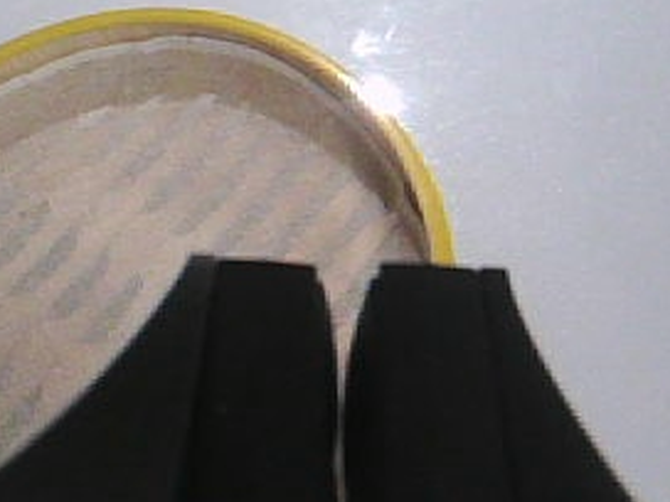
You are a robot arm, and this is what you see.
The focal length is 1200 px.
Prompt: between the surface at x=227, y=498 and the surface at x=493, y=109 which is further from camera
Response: The surface at x=493, y=109

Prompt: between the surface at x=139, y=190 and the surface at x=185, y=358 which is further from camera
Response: The surface at x=139, y=190

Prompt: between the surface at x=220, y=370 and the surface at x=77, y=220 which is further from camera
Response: The surface at x=77, y=220

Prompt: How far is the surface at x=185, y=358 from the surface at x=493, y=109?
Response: 38.4 centimetres

